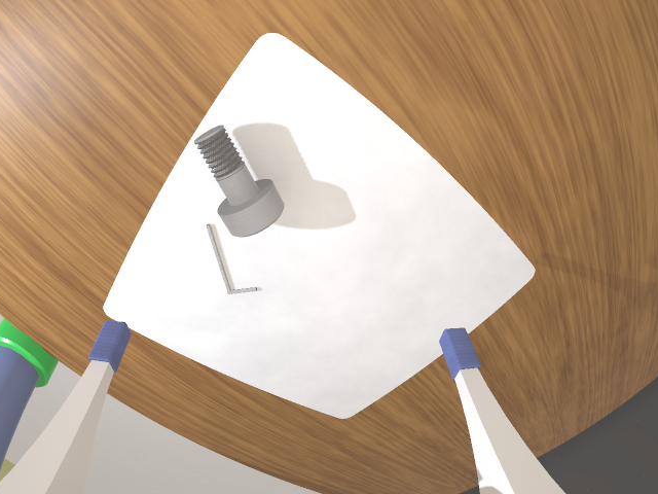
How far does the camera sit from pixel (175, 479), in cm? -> 209.9
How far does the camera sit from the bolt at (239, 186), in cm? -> 19.4
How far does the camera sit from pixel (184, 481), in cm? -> 212.0
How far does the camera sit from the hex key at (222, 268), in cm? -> 25.3
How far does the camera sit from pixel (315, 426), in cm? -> 39.6
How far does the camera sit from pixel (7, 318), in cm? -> 26.7
